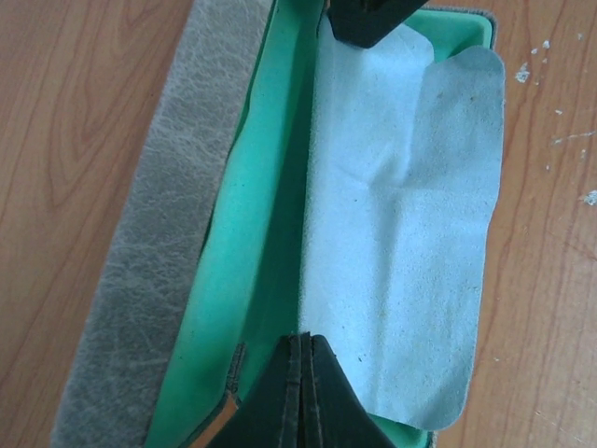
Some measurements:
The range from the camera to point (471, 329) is 12.1 cm.
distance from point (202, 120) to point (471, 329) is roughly 10.7 cm
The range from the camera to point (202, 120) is 7.0 cm.
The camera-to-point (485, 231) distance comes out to 12.7 cm.
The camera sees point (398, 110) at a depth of 14.3 cm.
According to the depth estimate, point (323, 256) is 12.6 cm from the camera.
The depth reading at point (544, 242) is 13.1 cm.
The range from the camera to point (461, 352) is 12.0 cm.
